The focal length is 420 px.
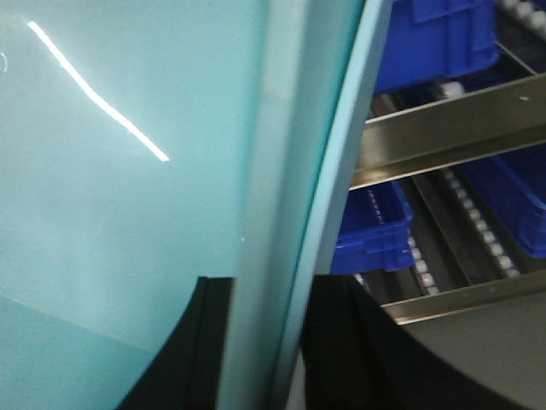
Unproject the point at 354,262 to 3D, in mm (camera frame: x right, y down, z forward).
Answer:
(165, 145, 854)

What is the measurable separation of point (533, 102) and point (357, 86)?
0.456m

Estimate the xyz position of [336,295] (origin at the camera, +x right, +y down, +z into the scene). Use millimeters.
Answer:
(15, 25, 99)

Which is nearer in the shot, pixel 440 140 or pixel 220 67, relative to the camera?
pixel 220 67

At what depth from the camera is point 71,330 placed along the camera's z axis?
0.210 meters

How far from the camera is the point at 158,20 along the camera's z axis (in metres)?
0.170

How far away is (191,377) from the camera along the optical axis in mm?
74

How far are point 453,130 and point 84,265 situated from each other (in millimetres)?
422

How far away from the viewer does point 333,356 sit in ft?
0.265

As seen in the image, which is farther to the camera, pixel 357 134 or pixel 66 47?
pixel 66 47

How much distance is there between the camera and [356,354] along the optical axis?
81 millimetres

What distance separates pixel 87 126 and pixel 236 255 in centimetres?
9.1

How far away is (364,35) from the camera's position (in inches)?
3.62

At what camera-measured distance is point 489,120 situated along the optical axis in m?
0.478

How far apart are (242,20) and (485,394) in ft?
0.470

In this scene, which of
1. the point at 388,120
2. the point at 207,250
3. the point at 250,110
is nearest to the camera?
the point at 250,110

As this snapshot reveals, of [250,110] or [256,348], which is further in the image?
[250,110]

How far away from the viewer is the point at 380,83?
541 millimetres

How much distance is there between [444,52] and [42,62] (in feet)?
1.508

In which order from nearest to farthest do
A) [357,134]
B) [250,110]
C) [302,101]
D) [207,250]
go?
[302,101] → [357,134] → [250,110] → [207,250]

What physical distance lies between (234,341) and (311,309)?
1.9cm

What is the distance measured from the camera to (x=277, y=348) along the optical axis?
93 millimetres

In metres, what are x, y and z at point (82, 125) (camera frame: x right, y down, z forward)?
(-0.087, -0.030, 0.195)
